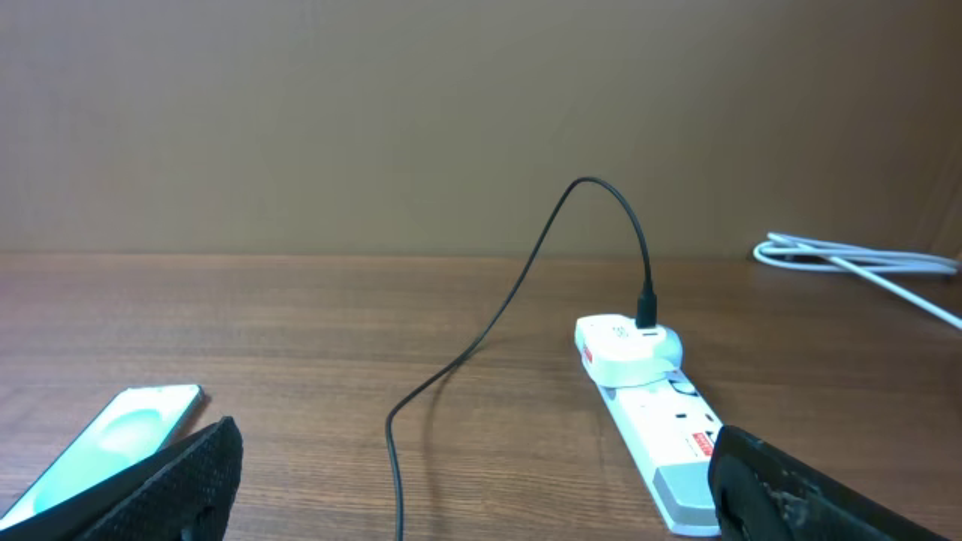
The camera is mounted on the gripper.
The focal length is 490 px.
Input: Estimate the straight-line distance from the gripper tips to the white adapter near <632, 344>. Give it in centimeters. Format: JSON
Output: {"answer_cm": 28.8}
